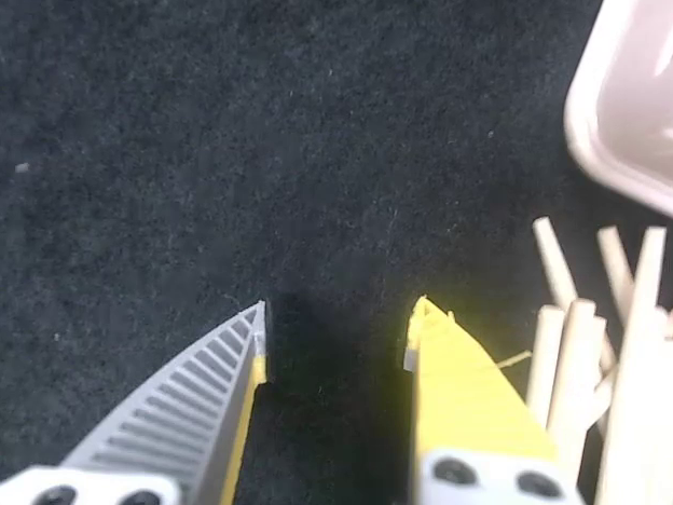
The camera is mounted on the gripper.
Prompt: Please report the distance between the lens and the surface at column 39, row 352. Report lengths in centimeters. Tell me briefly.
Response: It's about 12.4 cm away.

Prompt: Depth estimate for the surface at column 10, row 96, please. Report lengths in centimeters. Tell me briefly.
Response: That's 11.7 cm.

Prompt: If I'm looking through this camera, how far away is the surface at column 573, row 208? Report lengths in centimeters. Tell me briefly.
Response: Approximately 14.0 cm.

